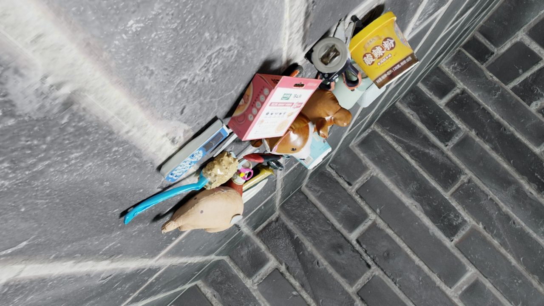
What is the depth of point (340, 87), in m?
0.86
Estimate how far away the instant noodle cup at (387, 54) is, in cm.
79.0
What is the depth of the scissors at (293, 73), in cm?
71.4
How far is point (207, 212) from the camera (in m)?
0.82
